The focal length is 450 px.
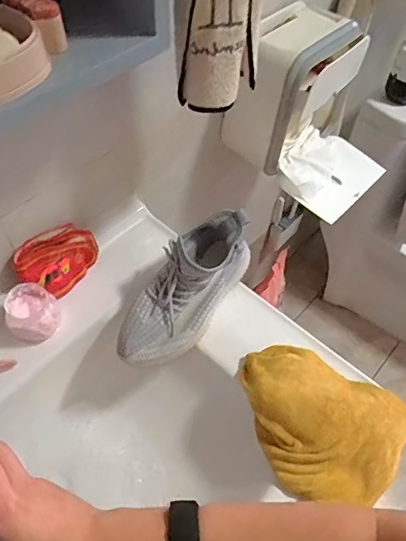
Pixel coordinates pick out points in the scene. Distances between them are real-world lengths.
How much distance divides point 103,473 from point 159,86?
0.556m

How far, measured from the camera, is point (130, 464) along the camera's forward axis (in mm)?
620

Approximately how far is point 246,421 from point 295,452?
0.092 m

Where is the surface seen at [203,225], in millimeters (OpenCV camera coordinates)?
(0, -62, 610)

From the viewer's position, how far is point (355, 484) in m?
0.482

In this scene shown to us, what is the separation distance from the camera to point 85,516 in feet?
1.149

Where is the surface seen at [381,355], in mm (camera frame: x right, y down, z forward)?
(596, 282, 1495)

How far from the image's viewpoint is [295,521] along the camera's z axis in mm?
333

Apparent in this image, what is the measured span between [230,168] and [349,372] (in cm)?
61.0

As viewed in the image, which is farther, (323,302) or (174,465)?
(323,302)

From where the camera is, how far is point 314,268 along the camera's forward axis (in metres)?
1.509

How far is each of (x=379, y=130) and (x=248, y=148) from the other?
0.419 meters

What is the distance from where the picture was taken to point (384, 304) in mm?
1445

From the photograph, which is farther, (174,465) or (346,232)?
(346,232)

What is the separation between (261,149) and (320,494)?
0.533m

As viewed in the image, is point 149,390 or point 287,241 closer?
point 149,390

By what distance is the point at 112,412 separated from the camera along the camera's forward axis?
648mm

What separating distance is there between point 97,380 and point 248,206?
0.800 m

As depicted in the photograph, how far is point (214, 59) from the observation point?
0.459 m

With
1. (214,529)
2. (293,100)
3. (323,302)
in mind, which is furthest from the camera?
(323,302)

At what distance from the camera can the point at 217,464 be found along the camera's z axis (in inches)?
23.09

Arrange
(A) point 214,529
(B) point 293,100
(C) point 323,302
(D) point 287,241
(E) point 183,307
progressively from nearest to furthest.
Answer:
(A) point 214,529 < (E) point 183,307 < (B) point 293,100 < (D) point 287,241 < (C) point 323,302

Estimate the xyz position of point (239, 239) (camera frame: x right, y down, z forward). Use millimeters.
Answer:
(49, -42, 605)
